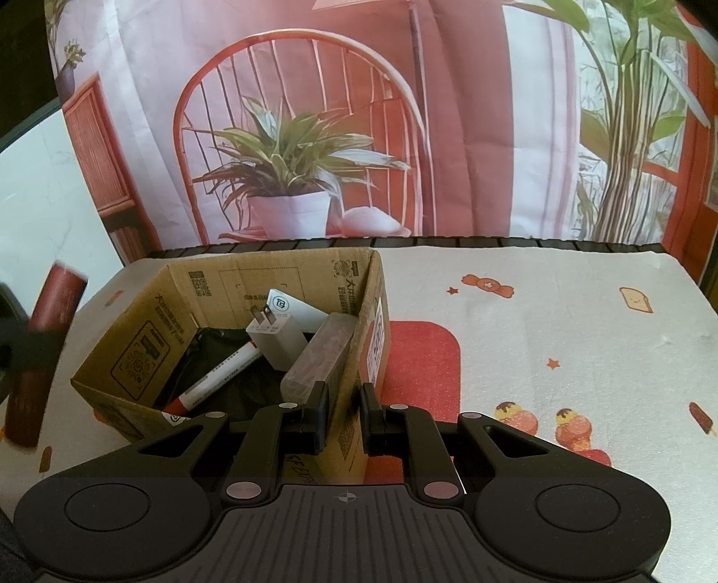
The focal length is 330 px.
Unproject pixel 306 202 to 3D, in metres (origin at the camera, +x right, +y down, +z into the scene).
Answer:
(-0.053, -0.168, 0.490)

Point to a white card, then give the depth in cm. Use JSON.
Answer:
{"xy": [291, 305], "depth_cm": 28.2}

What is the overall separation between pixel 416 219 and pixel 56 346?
453 millimetres

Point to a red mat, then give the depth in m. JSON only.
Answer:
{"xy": [426, 354], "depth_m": 0.291}

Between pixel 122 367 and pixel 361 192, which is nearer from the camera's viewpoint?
pixel 122 367

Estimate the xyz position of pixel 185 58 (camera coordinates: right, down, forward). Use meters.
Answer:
(-0.238, -0.389, 0.360)

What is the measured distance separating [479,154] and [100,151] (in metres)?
0.706

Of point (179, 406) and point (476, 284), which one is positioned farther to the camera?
point (476, 284)

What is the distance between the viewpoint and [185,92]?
0.402 m

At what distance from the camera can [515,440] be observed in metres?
0.076

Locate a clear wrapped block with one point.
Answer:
(320,354)

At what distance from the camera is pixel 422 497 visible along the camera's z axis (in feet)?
0.180

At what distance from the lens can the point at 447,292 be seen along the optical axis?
1.161ft

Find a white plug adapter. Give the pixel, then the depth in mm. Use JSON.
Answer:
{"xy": [275, 337], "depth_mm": 248}

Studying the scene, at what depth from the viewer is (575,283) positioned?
0.324m

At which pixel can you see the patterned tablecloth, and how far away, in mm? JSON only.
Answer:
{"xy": [561, 323], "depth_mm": 284}

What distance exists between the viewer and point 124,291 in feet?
1.677

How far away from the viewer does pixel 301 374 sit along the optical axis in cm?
19.6

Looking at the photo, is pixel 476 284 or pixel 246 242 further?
pixel 246 242

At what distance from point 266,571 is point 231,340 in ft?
0.974

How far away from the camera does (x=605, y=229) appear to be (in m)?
0.375

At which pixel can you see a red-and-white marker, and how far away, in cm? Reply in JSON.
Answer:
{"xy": [215, 379], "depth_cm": 26.7}

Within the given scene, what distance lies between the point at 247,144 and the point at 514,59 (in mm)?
390
